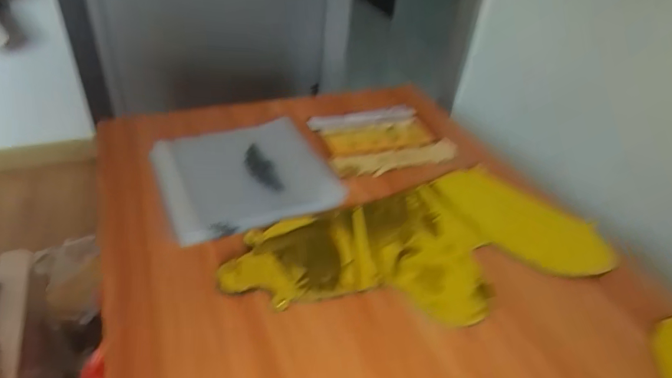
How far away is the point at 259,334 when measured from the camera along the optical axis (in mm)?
411

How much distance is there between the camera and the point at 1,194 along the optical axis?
5.282 ft

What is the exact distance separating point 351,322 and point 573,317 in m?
0.221

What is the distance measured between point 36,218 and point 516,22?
1699 millimetres

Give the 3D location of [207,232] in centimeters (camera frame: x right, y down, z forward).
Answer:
(-14.4, 4.9, 49.3)

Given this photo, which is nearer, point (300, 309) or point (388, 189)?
point (300, 309)

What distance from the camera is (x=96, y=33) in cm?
147.0

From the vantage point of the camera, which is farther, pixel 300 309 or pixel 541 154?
pixel 541 154

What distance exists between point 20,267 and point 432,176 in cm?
79.5

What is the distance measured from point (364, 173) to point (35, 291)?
0.935 metres

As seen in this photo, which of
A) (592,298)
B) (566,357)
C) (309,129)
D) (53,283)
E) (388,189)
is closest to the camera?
(566,357)

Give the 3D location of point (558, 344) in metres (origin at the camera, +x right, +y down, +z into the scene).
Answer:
(0.205, 0.143, 0.404)

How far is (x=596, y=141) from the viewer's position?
0.731m

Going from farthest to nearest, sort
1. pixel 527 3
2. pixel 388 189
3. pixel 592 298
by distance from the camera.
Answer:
pixel 527 3 > pixel 388 189 > pixel 592 298

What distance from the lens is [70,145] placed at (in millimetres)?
1603

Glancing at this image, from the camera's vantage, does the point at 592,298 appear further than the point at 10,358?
No

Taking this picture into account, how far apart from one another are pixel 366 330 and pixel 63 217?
158.7cm

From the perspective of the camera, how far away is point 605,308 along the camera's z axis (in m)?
0.444

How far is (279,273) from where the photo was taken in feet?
1.435

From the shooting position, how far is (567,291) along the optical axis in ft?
1.496

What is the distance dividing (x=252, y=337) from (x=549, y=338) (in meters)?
0.276

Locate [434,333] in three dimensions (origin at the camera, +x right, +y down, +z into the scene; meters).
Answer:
(0.089, 0.130, 0.394)

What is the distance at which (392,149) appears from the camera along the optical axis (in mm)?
662
